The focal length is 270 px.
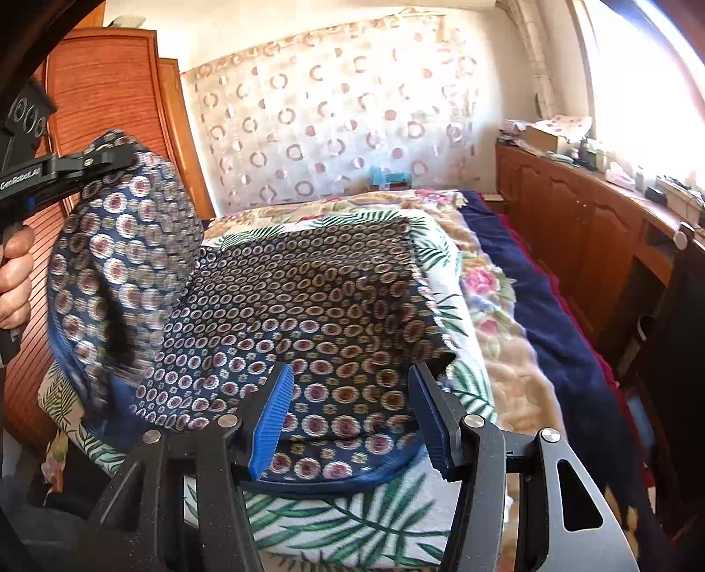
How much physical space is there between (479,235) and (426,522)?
37.71 inches

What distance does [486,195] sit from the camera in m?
1.800

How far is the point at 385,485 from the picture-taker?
0.156m

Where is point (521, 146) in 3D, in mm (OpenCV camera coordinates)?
(1065, -966, 1270)

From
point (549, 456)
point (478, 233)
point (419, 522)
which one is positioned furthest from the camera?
point (478, 233)

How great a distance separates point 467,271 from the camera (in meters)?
0.749

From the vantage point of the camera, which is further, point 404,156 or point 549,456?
point 404,156

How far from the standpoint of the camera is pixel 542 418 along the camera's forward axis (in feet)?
1.215

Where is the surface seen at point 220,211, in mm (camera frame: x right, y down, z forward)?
(-1213, -818, 2218)

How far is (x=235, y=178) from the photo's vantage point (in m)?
2.013

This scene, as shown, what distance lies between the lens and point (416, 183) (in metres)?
1.893

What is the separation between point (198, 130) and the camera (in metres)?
1.715

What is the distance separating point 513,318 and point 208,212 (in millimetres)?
2356

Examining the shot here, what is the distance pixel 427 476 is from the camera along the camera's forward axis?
0.154 m

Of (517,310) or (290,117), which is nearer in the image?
(517,310)

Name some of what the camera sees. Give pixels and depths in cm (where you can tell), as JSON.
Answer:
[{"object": "wooden wardrobe", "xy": [110, 88]}, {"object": "small garment", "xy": [308, 286]}, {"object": "navy blanket", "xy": [542, 290], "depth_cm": 62.6}, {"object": "leaf-print cushion", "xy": [352, 519]}]

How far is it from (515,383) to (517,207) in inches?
60.71

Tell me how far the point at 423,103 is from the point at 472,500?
2.105 m
